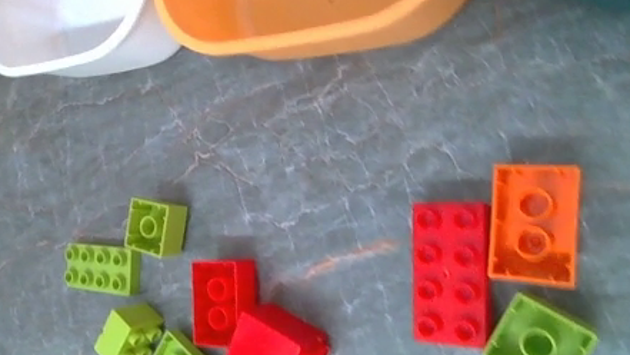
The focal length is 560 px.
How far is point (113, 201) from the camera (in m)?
0.40
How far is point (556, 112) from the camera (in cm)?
24.4
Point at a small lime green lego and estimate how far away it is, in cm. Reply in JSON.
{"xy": [537, 344], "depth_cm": 22.7}
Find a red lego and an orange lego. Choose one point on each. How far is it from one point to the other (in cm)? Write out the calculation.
Red lego: pixel (452, 309), depth ≈ 24.7 cm
Orange lego: pixel (535, 198), depth ≈ 22.9 cm
Gap across the image ≈ 5.7 cm
Depth gap = 24.7 - 22.9 = 1.8 cm
Total distance = sqrt(gap across the image^2 + depth gap^2) = sqrt(5.7^2 + 1.8^2) = 6.0 cm
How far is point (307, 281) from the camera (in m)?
0.31
